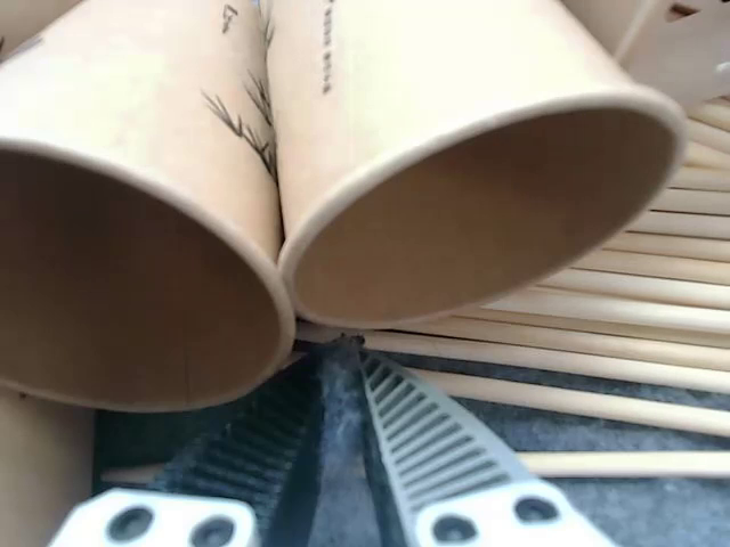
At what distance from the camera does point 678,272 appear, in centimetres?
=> That's 12.9 cm.
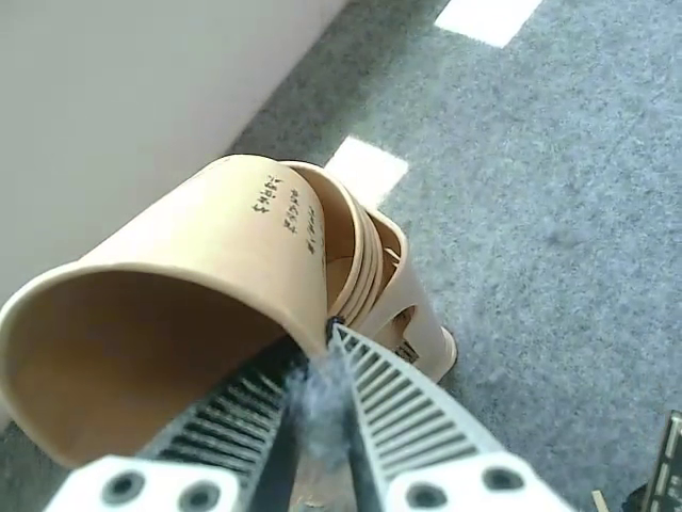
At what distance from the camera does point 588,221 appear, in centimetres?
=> That's 32.4 cm.
